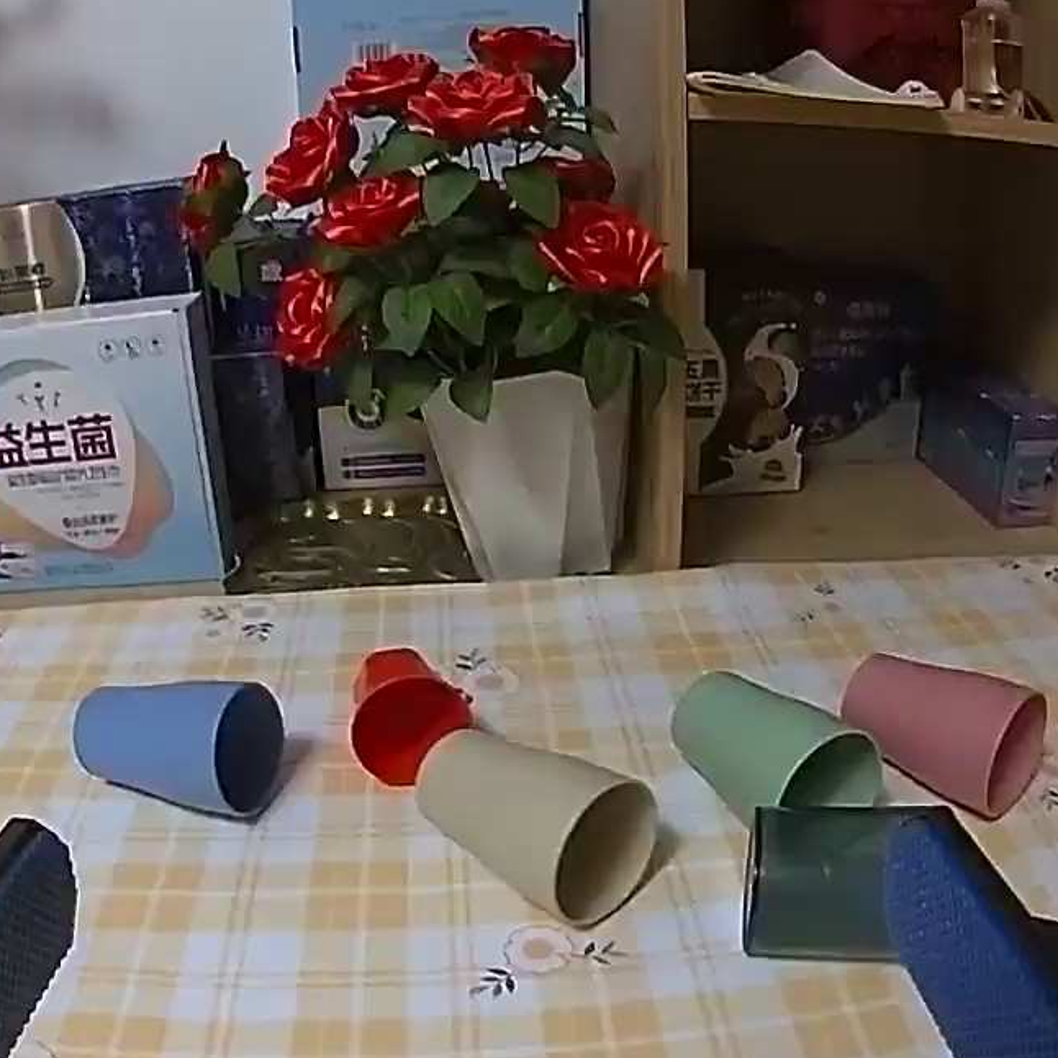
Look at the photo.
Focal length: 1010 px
Does the width of the beige cup at (x=565, y=829) exceed 80 mm? Format: JSON
=> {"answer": false}
What's the distance between the pink cup at (x=967, y=732) and the green cup at (x=767, y=747) (millimetres)? Format: JSON
=> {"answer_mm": 111}
Give me the longest visible dimension of the beige cup at (x=565, y=829). In millimetres, please. Format: JSON
=> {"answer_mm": 119}
The red cup at (x=402, y=711) is how far from the beige cup at (x=565, y=829) (millimetres)? Format: JSON
=> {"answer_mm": 157}
